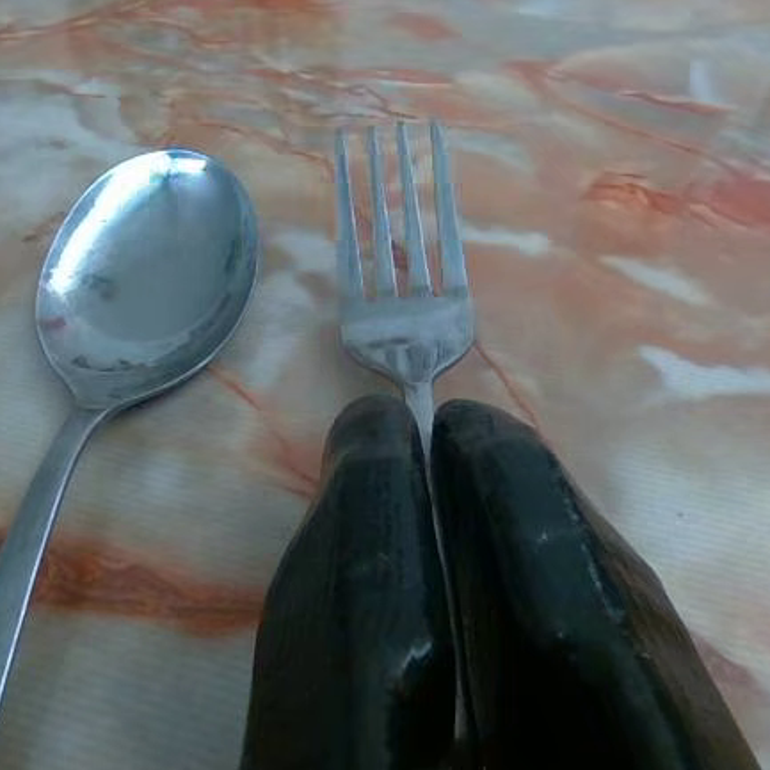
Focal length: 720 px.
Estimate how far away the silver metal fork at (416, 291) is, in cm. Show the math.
Real span ~ 2.5 cm
Opposite edges: (340, 294), (468, 290)
Apparent span = sqrt((468 - 340)**2 + (294 - 290)**2) = 128 px
Depth = focal length * real span / apparent span = 720 * 2.5 / 128 = 14.1 cm
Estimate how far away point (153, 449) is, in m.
0.119
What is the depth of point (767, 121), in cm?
19.8
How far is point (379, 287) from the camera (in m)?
0.143
